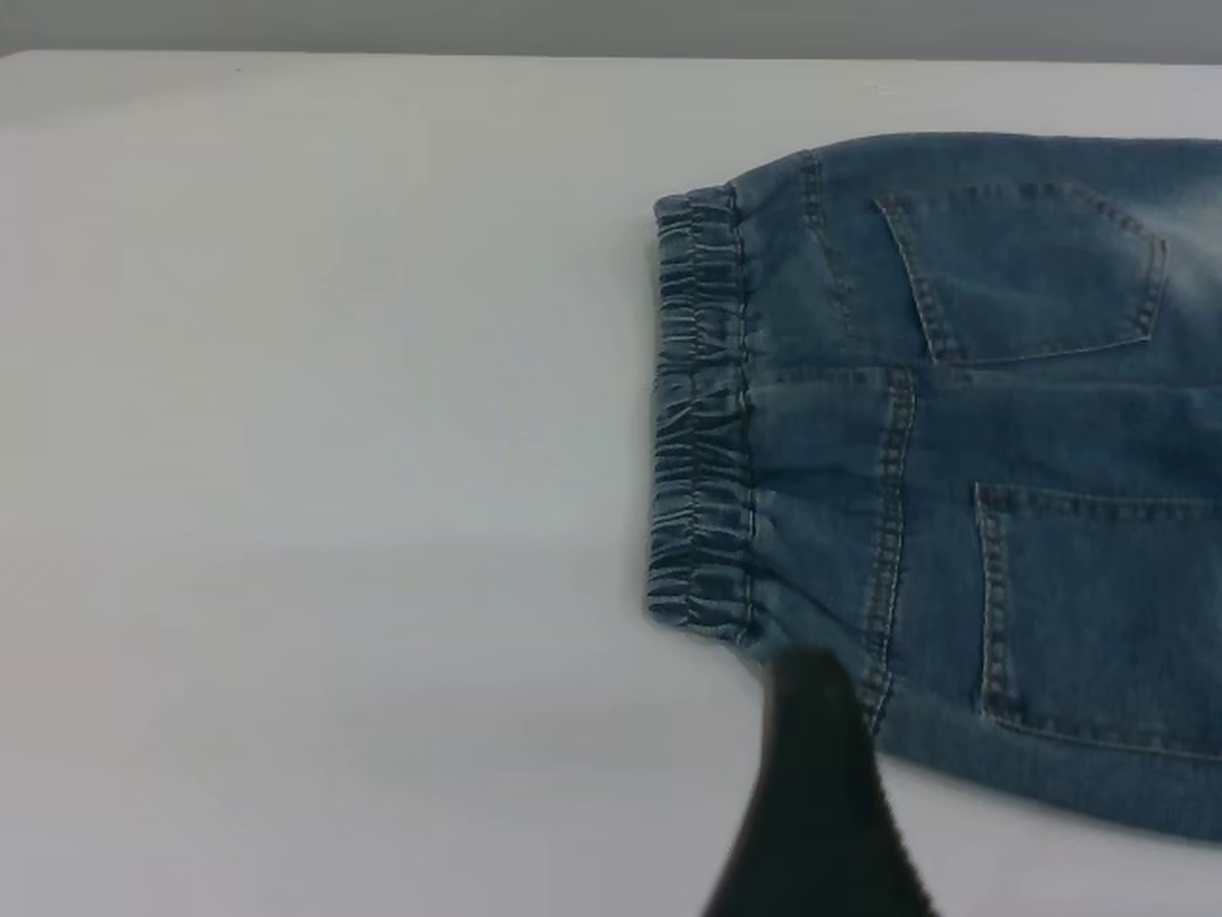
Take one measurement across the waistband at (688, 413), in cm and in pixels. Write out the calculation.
Physical span ≈ 4.1 cm
Edges: (655, 413), (746, 414)
Span in the image = √((746 - 655)² + (414 - 413)²) = 91 px
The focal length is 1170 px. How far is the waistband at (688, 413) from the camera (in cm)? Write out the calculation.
Depth = focal length × physical span / span in the image = 1170 × 4.1 / 91 = 52.7 cm
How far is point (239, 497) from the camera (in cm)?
51.1
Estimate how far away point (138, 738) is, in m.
0.445
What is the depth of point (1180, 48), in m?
0.777
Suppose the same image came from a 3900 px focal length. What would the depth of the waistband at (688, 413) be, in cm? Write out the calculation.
Depth = focal length × physical span / span in the image = 3900 × 4.1 / 91 = 175.7 cm
